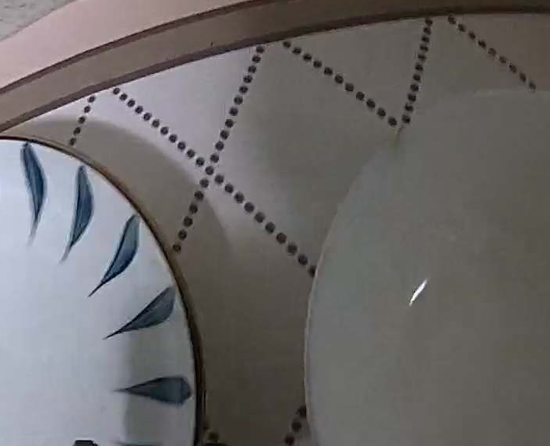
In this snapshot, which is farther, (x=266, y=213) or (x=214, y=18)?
(x=214, y=18)

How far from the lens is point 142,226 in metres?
0.136

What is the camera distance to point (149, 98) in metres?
0.173

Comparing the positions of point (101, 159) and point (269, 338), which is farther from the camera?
point (101, 159)

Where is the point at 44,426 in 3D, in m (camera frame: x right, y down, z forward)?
(-0.078, 0.069, 0.139)

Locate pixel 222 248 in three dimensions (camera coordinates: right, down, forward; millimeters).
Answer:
(-17, 8, 152)

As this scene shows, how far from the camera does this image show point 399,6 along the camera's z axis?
0.573 feet

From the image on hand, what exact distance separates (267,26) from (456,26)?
75 mm

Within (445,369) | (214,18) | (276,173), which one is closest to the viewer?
(445,369)

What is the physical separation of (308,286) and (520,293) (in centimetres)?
7.0

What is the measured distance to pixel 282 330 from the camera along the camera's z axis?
143mm

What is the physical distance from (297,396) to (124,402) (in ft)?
0.180

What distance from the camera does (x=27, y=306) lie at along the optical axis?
153 millimetres

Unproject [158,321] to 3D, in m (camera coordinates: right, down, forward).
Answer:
(-0.034, 0.028, 0.135)

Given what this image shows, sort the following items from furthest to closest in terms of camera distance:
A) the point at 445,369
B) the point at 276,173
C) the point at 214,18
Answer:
the point at 214,18 > the point at 276,173 > the point at 445,369

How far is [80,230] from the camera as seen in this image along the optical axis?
5.76 inches

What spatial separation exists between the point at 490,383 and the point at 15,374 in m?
0.161

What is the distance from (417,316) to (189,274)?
0.073 metres

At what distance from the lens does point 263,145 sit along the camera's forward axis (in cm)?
16.2

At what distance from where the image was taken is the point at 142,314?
0.137 meters

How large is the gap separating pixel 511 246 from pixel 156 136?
0.126 m

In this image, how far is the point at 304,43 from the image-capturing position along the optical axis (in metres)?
0.173

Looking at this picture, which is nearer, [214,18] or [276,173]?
[276,173]
